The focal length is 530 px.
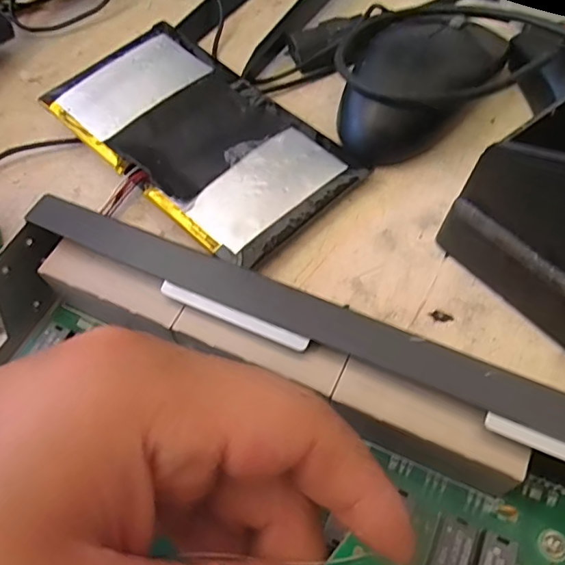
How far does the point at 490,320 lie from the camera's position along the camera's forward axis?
0.214m

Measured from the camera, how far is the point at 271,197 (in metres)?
0.233

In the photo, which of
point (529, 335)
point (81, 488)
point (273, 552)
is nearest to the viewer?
point (81, 488)

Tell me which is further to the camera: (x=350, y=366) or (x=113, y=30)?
(x=113, y=30)

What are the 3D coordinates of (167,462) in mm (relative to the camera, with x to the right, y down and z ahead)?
(-21, 33, 98)

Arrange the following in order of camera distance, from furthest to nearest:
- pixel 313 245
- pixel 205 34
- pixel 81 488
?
pixel 205 34
pixel 313 245
pixel 81 488

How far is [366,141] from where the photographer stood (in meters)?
0.253

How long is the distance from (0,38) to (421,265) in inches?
10.72

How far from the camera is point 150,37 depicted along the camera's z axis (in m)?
0.287

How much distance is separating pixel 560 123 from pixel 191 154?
0.528ft

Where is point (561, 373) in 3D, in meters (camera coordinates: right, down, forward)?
(0.106, 0.035, 0.201)

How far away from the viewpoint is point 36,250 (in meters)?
0.206

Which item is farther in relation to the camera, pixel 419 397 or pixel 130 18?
pixel 130 18

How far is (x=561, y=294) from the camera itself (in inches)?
7.58

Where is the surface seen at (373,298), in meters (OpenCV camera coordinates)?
(0.038, 0.007, 0.222)

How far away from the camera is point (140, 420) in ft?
0.311

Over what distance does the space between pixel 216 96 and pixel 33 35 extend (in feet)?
0.459

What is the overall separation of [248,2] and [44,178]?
0.170m

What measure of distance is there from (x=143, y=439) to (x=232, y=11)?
30.0cm

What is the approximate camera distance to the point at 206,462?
102 millimetres

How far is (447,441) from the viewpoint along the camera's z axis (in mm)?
157

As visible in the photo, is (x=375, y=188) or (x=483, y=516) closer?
(x=483, y=516)

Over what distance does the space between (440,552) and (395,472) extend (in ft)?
0.090
